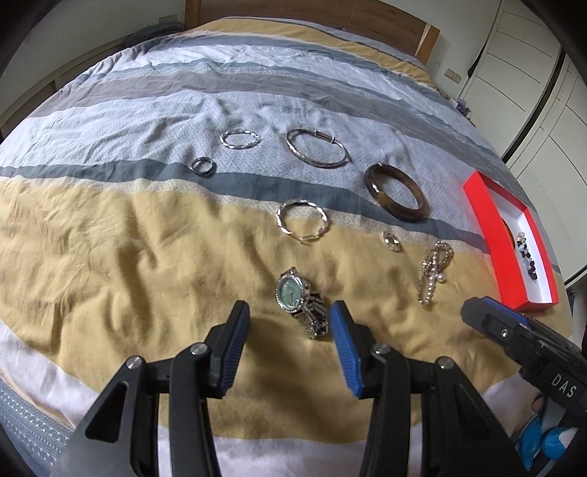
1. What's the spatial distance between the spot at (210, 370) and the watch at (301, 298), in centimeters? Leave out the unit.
7.0
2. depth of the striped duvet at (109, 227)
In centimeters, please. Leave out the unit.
13.1
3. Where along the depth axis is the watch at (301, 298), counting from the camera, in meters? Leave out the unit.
0.128
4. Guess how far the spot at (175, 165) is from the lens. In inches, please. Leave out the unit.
6.8
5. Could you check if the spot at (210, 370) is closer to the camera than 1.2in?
No.
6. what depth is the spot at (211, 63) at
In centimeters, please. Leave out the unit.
37.1
